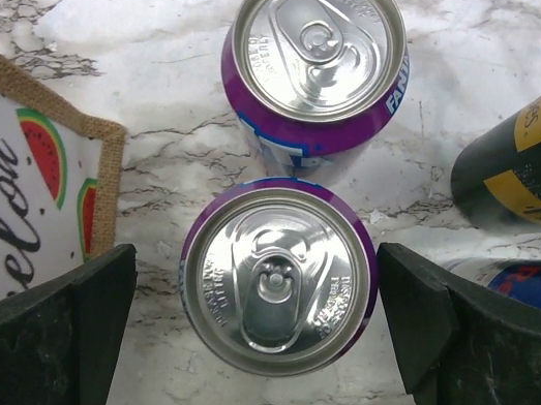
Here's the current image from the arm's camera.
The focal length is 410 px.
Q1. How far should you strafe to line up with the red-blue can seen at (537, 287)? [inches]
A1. It comes to 3.7 inches to the right.

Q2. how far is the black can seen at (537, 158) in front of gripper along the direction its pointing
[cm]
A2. Looks like 2.0 centimetres.

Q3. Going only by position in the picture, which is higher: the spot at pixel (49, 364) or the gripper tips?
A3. In the picture, the gripper tips appear higher than the spot at pixel (49, 364).

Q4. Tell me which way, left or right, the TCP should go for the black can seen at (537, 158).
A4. right

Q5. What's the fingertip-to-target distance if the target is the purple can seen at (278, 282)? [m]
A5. About 0.031 metres.

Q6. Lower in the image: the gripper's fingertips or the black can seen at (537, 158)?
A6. The gripper's fingertips are lower in the image.

